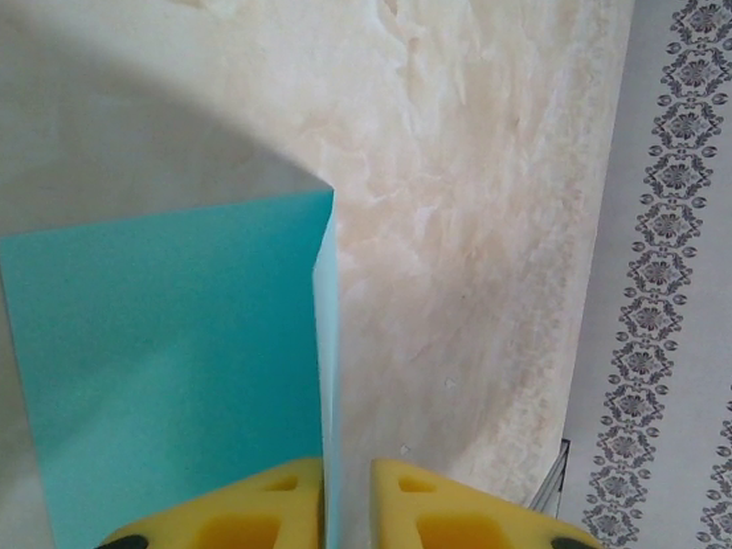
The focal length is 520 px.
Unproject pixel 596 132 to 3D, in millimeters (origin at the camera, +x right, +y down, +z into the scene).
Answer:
(229, -140, 530)

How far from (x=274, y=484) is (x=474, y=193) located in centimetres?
21.4

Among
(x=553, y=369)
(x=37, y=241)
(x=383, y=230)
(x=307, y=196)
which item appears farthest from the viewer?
(x=553, y=369)

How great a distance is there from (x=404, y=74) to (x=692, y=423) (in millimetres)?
667

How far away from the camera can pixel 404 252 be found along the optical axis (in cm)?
21.1

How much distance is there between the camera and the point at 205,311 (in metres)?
0.124

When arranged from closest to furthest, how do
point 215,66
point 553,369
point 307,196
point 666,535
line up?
point 215,66
point 307,196
point 553,369
point 666,535

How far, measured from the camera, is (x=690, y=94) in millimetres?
635

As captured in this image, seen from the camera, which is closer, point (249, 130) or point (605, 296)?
point (249, 130)

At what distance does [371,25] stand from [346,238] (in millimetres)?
67

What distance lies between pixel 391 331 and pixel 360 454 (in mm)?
50

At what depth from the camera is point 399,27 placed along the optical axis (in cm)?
18.1

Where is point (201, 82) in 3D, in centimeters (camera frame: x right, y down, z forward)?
(-3.6, -4.2, 11.4)

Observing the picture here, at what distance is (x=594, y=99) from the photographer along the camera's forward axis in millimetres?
496

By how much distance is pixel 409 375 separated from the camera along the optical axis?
0.233 m

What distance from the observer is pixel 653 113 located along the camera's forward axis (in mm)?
655

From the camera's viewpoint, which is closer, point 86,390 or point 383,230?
point 86,390

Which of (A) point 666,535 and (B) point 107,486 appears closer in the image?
(B) point 107,486

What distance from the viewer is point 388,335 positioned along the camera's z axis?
0.209 metres

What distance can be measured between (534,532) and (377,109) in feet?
0.471

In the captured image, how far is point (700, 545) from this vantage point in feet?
2.181

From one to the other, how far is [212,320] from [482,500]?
3.09 inches

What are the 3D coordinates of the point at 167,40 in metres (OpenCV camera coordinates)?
(-0.040, -0.047, 0.105)
